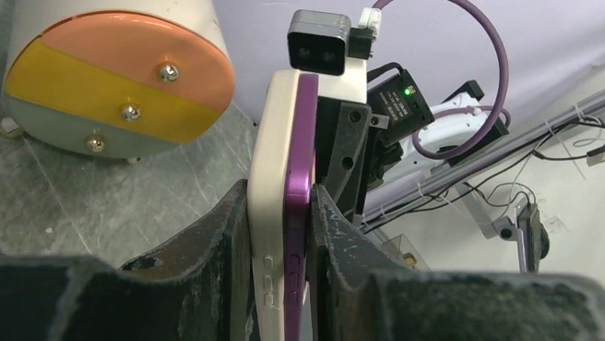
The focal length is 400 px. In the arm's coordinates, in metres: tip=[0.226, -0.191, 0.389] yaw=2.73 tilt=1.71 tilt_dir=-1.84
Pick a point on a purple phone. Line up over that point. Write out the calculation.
Purple phone: at (304, 119)
Going straight down, the gripper lands at: (283, 189)
Offset right in the image ≈ -0.007 m, after correcting for the viewing angle (in raw pixels, the point is right of the landing spot)
Offset up in the image ≈ 0.019 m
Image right, in the arm's axes = (cos(yaw), sin(yaw)) = (cos(2.73), sin(2.73)) = (-0.916, 0.400)
Image up, in the arm's axes = (-sin(yaw), cos(yaw)) = (-0.400, -0.916)
Move = offset right * image right + offset up * image up = -0.007 * (-0.916, 0.400) + 0.019 * (-0.400, -0.916) = (-0.001, -0.020) m
New position = tip + move = (0.226, -0.191) + (-0.001, -0.020) = (0.225, -0.211) m
Length of the move = sqrt((-0.001)^2 + (-0.020)^2) = 0.02002 m
Lined up before the move (within 0.02 m)? 0.02002 >= 0.02, so no
